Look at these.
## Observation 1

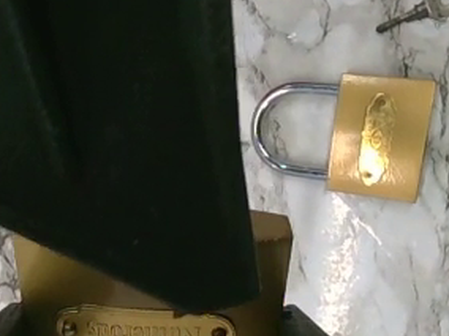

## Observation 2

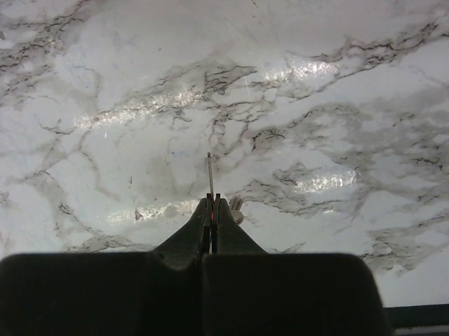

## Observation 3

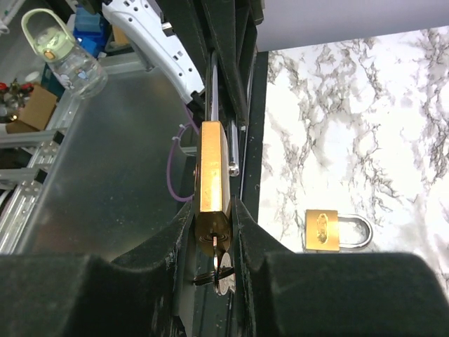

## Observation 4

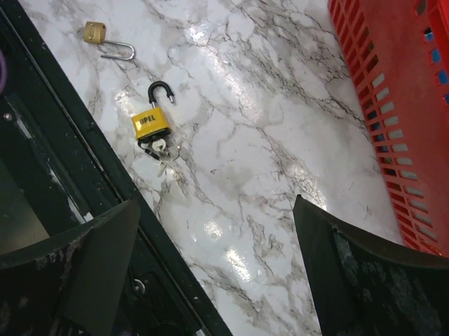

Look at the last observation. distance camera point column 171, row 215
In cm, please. 40.3
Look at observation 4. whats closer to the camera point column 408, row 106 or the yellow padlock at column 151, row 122 point column 408, row 106
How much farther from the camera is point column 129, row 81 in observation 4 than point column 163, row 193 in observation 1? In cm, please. 32.1
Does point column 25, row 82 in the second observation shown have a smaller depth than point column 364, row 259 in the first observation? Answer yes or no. yes
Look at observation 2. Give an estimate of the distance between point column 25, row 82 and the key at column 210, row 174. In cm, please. 17.3
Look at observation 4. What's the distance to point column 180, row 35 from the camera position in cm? 40.0
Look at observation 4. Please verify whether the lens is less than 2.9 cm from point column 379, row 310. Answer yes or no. no
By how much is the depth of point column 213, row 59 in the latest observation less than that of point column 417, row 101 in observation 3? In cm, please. 12.1
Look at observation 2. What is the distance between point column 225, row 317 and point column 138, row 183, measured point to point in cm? 21.5
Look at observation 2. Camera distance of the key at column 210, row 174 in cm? 22.2
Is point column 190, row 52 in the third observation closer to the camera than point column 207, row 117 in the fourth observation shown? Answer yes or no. yes
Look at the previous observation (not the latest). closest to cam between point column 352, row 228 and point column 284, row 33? point column 352, row 228
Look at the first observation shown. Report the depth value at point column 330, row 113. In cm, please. 37.3
